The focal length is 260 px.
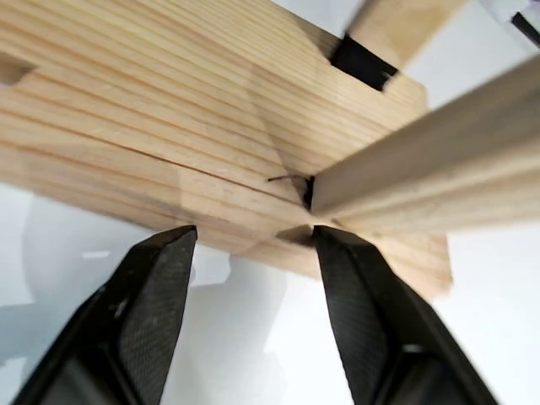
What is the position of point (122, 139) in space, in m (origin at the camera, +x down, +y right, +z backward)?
(-0.028, -0.051, -0.093)

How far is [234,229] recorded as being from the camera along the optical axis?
10.0 centimetres

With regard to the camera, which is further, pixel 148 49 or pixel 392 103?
pixel 392 103

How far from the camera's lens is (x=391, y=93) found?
17.7 cm

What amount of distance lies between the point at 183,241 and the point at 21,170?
0.197 feet

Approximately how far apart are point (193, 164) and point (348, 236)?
2.48 inches

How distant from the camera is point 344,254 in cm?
7.0

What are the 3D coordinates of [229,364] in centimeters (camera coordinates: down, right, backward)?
(5.5, -1.2, -9.5)

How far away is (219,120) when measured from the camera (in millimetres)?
111

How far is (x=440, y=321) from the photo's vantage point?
0.191 ft

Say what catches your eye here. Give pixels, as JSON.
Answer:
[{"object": "leaning leg", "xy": [422, 177]}]

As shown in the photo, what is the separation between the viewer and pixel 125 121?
96 millimetres

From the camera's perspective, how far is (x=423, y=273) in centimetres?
11.9

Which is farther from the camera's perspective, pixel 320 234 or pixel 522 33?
pixel 522 33

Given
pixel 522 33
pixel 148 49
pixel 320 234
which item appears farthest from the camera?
pixel 522 33

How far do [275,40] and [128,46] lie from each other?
0.082 meters

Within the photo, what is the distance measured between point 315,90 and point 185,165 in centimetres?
9.2

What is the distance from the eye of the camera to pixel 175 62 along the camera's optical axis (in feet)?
0.376
